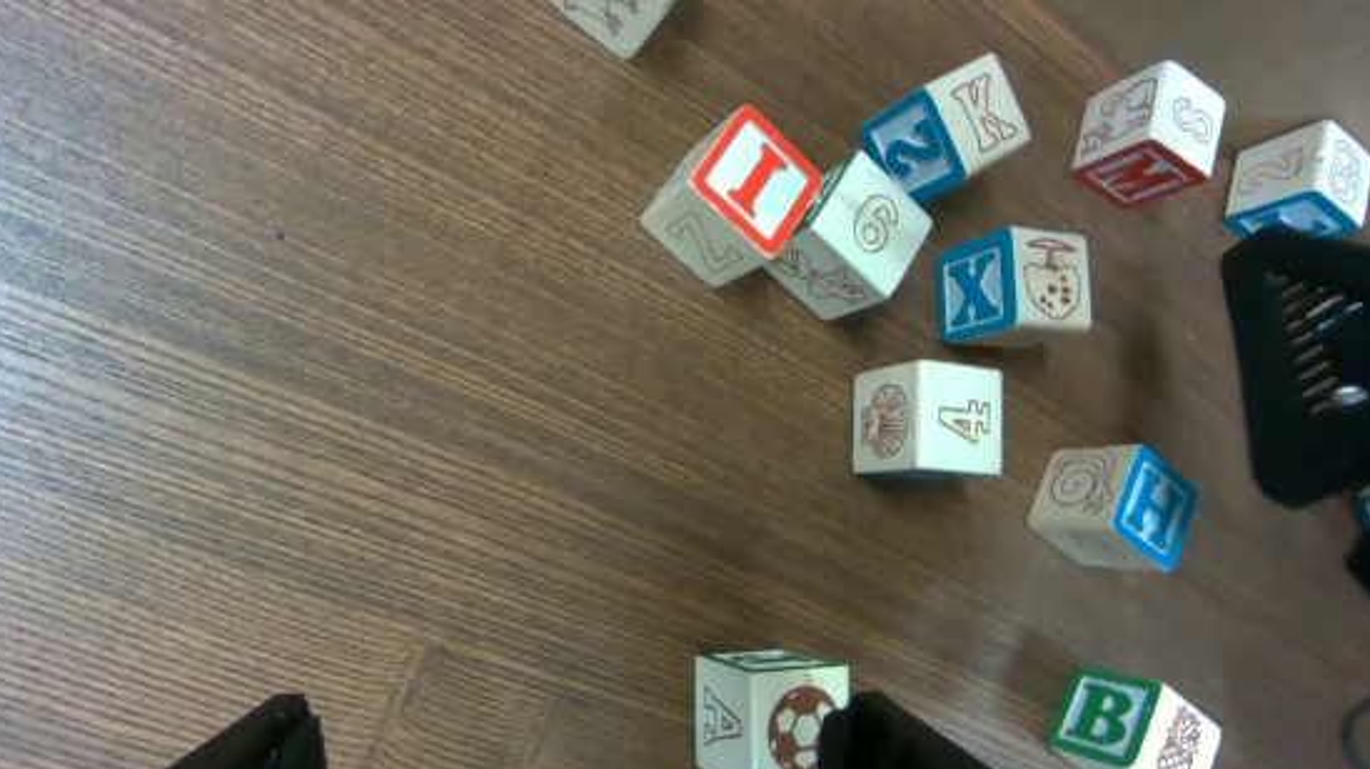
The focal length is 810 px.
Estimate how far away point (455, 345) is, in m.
0.206
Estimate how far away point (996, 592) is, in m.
0.261
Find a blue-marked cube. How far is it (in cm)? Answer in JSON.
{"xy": [1114, 503], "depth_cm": 24.5}
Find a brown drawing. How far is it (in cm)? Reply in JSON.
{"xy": [1129, 103], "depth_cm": 27.0}
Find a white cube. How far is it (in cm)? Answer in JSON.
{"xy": [929, 403], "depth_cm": 21.9}
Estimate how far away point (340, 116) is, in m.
0.201
